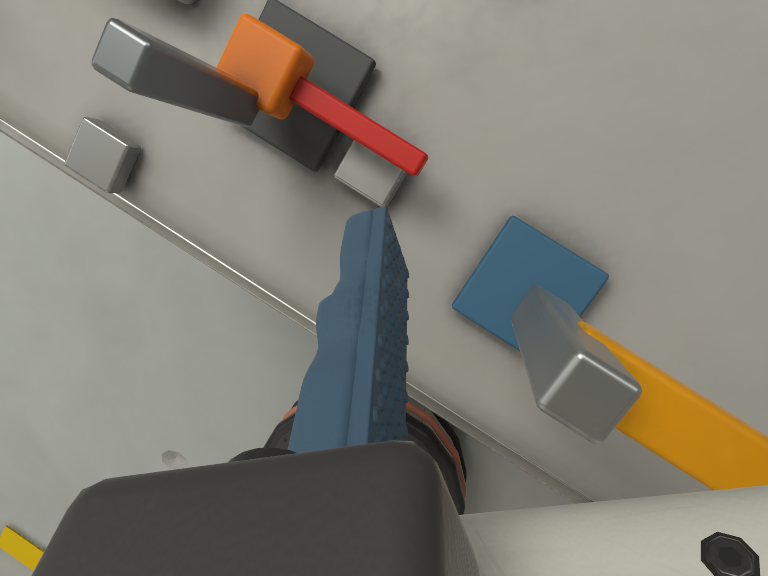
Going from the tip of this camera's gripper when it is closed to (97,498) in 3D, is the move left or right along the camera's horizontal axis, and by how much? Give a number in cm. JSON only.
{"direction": "left", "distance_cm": 2.7}

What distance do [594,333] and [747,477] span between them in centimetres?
9.8

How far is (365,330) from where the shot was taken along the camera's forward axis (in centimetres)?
9.5

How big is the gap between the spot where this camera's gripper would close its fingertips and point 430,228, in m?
0.293

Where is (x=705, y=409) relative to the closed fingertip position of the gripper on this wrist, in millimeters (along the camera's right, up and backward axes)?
(146, -70, -98)

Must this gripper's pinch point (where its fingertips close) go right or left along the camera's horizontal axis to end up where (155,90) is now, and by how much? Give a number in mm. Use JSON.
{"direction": "left", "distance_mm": 116}

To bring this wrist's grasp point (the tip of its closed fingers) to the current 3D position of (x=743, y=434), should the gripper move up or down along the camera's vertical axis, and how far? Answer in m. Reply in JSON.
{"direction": "down", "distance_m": 0.082}

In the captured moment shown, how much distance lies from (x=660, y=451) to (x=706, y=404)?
0.031 meters

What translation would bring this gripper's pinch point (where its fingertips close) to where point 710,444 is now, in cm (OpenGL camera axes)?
(15.0, -8.7, -10.1)

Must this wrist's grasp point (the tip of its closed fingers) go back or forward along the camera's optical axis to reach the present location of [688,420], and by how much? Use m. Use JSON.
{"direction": "forward", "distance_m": 0.100}

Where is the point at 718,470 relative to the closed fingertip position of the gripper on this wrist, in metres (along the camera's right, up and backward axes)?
(0.154, -0.100, -0.102)

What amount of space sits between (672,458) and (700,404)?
3.0 centimetres

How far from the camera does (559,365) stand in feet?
0.641

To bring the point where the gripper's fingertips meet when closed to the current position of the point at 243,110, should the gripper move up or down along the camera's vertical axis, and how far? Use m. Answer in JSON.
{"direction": "up", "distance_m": 0.104}

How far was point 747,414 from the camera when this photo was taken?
1.335 feet

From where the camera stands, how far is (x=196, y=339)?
1412 mm

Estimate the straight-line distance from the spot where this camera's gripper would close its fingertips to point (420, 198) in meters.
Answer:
0.293

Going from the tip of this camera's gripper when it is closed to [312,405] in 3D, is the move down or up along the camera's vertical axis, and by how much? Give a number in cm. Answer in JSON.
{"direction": "down", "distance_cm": 3.3}

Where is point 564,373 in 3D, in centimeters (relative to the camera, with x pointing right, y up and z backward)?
(6.9, -3.2, -19.1)

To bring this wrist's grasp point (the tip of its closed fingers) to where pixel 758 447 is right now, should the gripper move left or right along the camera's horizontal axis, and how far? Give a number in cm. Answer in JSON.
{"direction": "right", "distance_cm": 17.0}
